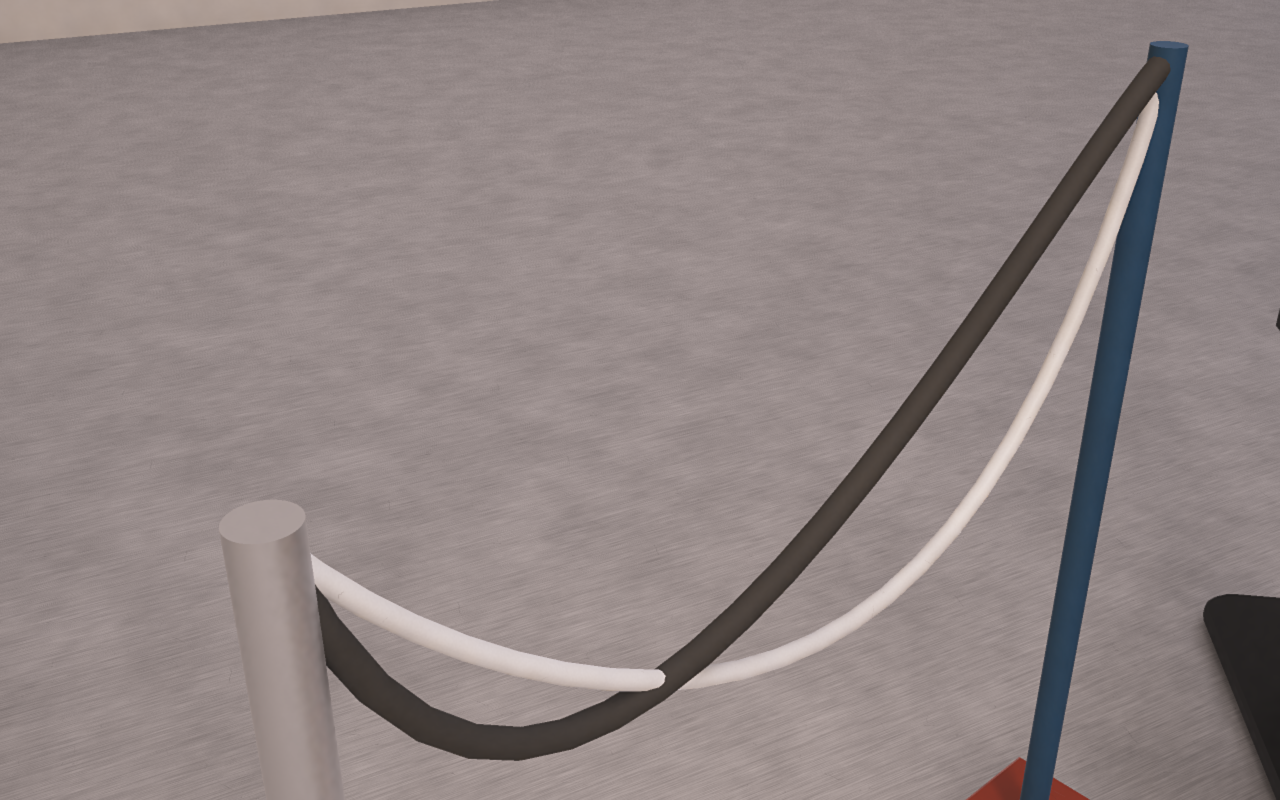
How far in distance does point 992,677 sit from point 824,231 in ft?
2.83

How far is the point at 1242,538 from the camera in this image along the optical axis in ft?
3.16

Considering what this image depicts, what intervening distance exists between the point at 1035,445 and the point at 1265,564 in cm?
21.6

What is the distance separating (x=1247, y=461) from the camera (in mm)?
1069

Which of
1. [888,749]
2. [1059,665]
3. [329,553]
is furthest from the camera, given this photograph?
[329,553]

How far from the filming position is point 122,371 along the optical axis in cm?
123.2

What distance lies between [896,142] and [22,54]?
5.765ft

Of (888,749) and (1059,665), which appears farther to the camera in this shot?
(888,749)

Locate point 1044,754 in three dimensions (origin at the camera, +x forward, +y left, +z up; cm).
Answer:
(65.7, -20.7, -18.1)

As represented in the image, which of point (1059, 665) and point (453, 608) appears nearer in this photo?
point (1059, 665)

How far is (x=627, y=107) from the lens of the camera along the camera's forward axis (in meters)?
2.16

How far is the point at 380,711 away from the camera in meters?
0.34

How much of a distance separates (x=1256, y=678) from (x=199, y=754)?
0.65m

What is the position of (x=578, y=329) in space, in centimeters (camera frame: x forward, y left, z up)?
(132.0, 6.3, 7.3)

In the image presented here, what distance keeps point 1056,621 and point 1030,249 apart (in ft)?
0.74

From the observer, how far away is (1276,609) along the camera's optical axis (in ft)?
2.84

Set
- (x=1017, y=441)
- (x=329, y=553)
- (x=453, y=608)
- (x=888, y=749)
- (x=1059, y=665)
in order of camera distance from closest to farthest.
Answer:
(x=1017, y=441), (x=1059, y=665), (x=888, y=749), (x=453, y=608), (x=329, y=553)

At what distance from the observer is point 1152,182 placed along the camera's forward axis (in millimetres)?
521

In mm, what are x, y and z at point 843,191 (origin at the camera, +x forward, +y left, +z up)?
(1738, -276, 282)

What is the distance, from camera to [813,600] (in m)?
0.89

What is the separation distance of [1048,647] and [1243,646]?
0.28 metres

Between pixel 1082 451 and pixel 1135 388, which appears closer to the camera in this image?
pixel 1082 451

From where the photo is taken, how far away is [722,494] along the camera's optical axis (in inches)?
40.29
